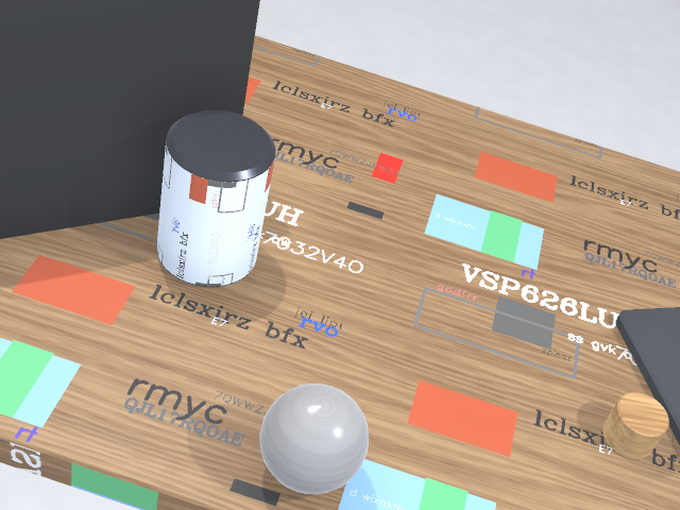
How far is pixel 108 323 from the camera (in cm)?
69.4

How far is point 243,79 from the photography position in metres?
0.72

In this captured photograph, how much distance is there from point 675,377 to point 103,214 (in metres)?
0.44

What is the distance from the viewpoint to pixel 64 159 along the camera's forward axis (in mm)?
705

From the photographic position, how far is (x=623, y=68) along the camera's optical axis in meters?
2.50

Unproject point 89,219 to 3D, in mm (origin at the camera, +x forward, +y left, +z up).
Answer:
(754, 186, 26)

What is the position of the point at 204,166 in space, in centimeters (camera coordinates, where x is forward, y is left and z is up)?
(66.0, 8.8, 5.8)

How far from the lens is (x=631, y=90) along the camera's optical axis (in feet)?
7.99

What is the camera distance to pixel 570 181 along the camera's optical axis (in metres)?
0.91

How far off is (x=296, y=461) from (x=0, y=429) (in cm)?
18.5

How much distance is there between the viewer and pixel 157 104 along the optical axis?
705mm

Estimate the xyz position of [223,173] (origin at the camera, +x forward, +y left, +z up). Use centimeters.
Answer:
(66.0, 7.6, 5.3)

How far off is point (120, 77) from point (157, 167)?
90 millimetres

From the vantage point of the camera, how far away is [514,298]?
0.79 m

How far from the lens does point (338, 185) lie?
844 millimetres

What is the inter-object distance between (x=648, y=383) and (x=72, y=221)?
17.46 inches

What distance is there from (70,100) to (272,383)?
23.1 centimetres
